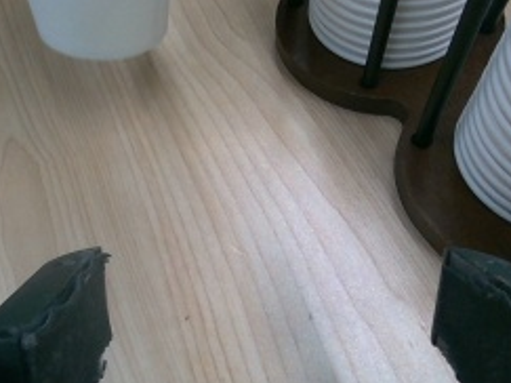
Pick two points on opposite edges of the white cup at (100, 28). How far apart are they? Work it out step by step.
True size ≈ 5.0 cm
Opposite edges: (38, 28), (165, 28)
Apparent size = 165 - 38 = 127 px
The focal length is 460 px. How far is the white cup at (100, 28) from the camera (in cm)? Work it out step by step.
Depth = focal length · true size / apparent size = 460 · 5.0 / 127 = 18.1 cm
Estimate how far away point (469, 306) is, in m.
0.084
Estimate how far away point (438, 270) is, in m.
0.175
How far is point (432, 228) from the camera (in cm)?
17.3
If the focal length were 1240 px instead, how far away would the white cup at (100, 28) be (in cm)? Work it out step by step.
Depth = focal length · true size / apparent size = 1240 · 5.0 / 127 = 48.8 cm
